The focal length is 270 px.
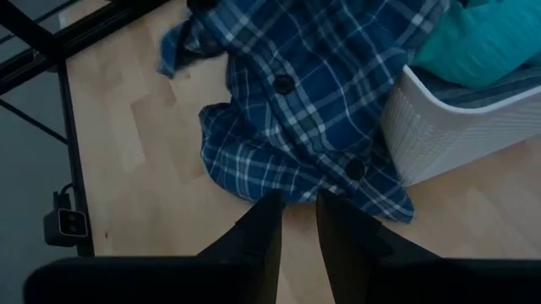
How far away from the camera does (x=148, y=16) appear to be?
62.0 centimetres

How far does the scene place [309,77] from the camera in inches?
8.26

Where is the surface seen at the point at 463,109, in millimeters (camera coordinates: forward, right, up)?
(149, 105, 24)

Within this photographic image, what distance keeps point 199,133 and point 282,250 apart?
9.21 inches

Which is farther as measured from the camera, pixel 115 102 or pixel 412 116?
pixel 115 102

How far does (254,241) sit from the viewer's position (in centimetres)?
6.5

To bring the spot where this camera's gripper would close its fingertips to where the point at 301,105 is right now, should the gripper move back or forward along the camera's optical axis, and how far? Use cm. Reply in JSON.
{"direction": "forward", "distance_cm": 10.7}

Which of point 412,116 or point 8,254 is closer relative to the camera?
point 412,116

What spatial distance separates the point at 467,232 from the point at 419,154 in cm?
16.2

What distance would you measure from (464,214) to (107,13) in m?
0.787

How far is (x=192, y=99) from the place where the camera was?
0.490m

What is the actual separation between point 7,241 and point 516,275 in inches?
25.78

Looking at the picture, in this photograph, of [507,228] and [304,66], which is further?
[507,228]

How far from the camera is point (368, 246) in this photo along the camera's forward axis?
0.063m

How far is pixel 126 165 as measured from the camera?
1.523 ft

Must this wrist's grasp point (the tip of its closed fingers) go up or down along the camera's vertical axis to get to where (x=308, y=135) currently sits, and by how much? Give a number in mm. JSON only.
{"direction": "up", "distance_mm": 33}

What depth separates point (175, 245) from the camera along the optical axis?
38.8cm

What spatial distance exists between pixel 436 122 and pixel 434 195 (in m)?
0.208

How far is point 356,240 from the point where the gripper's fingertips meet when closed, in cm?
4.4

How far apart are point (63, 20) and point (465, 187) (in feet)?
2.911

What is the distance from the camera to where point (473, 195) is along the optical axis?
0.330m

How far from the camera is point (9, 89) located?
0.627 m

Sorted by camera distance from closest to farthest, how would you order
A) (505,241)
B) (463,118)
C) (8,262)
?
1. (463,118)
2. (505,241)
3. (8,262)

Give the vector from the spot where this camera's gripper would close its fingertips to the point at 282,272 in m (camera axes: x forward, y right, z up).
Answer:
(0.234, 0.002, -0.131)

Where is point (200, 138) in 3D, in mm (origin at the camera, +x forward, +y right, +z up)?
(452, -118, 26)

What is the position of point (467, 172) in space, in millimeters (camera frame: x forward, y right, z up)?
(341, 246, -24)

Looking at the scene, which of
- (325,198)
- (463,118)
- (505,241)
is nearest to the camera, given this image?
(325,198)
